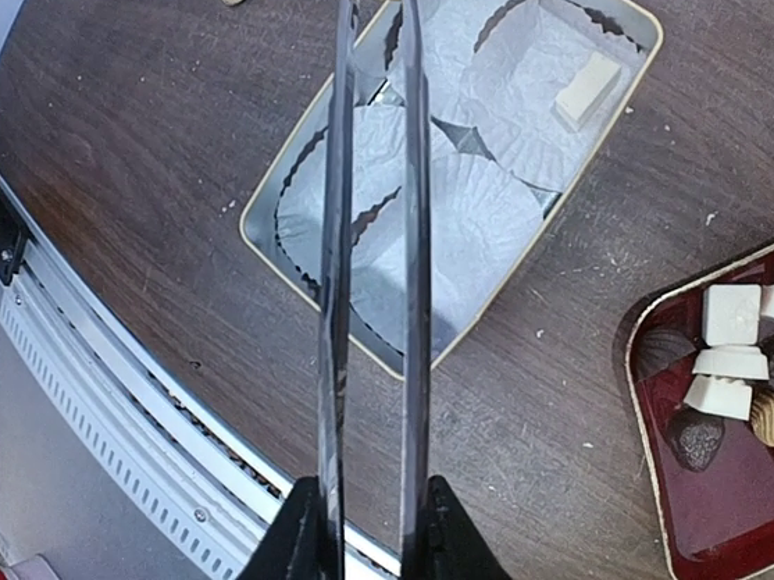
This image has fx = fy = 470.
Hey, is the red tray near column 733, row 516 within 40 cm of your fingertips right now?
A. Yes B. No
A
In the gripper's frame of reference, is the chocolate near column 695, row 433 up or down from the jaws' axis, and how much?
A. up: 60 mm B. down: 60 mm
B
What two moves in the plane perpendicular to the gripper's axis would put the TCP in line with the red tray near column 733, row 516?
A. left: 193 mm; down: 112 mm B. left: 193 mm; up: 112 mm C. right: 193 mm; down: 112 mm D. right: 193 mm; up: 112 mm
C
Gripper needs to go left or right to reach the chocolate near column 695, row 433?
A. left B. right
B
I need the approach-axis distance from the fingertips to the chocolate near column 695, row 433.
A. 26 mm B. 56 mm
B
